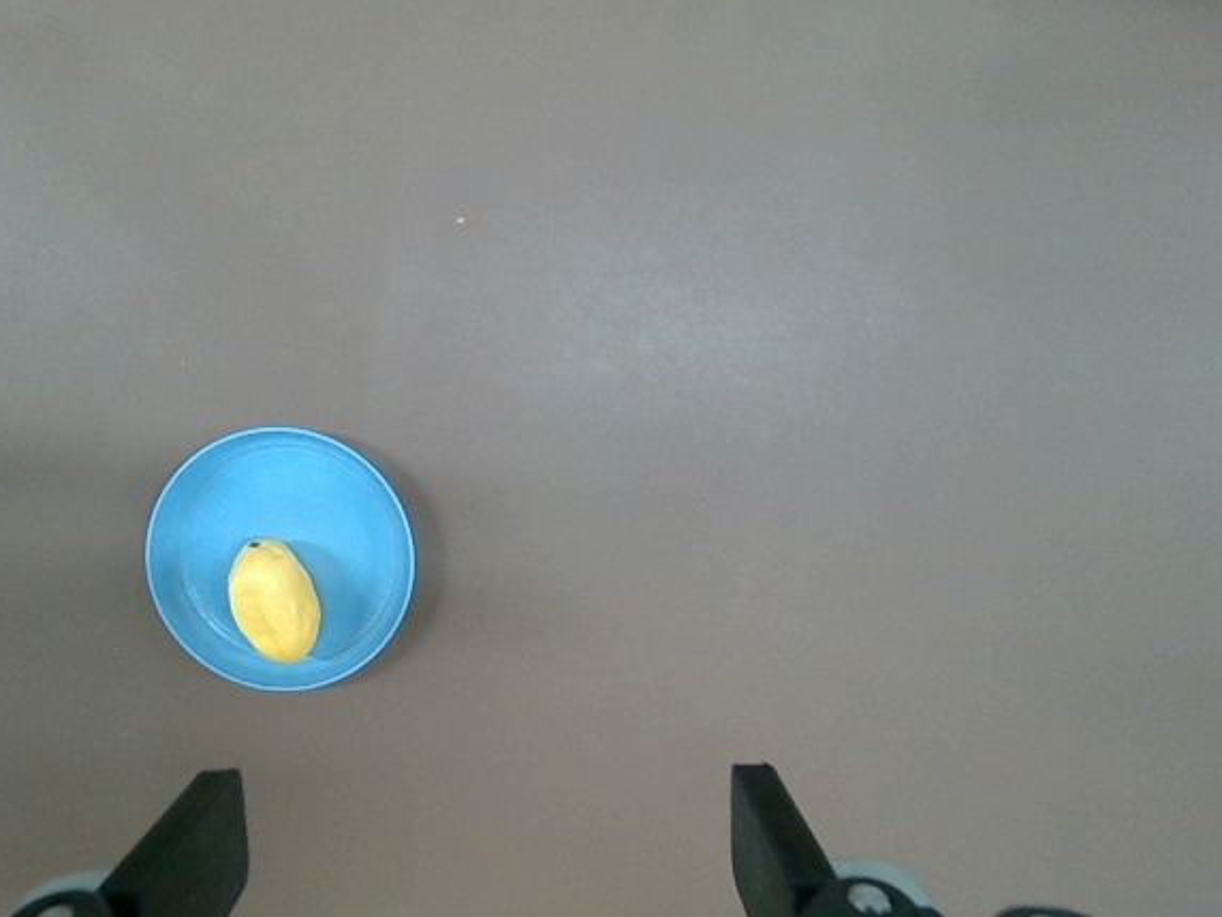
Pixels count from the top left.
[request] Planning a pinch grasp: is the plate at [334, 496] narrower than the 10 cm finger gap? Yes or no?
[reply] No.
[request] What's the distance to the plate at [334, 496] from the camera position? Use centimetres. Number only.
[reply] 61.9
